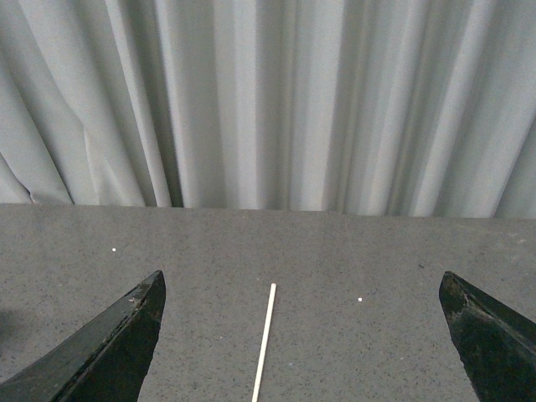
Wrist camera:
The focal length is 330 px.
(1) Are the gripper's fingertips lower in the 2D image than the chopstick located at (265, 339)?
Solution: No.
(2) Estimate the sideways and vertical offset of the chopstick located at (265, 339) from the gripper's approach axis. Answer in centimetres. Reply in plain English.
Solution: The sideways and vertical offset from the gripper's axis to the chopstick located at (265, 339) is 1.2cm left and 28.4cm down.
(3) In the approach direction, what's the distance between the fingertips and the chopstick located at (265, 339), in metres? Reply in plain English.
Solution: In the gripper's forward direction, the gap from the tips to the chopstick located at (265, 339) measures 0.200m.
